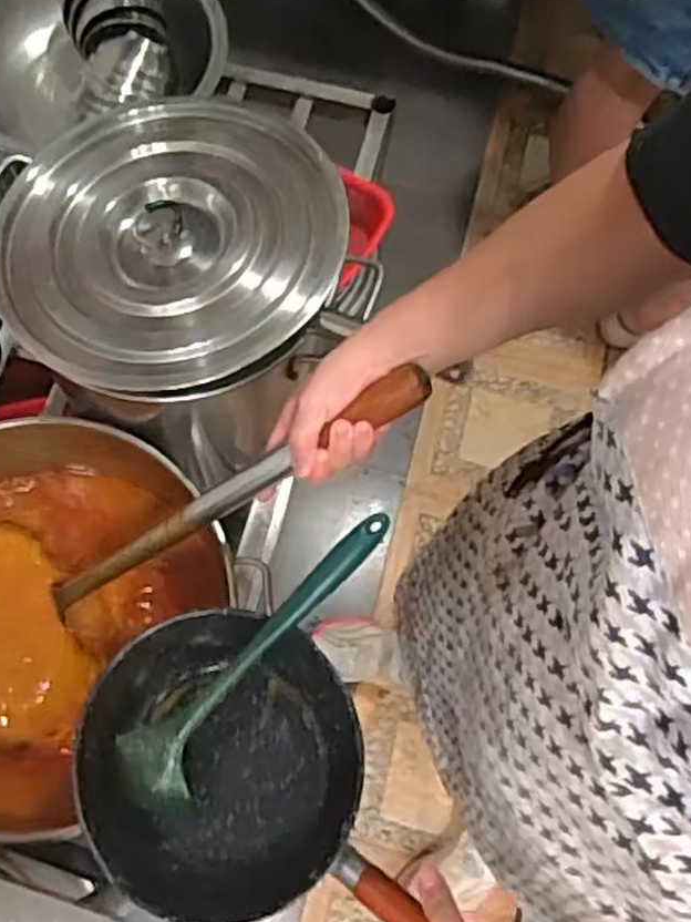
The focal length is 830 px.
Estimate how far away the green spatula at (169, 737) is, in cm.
60.7
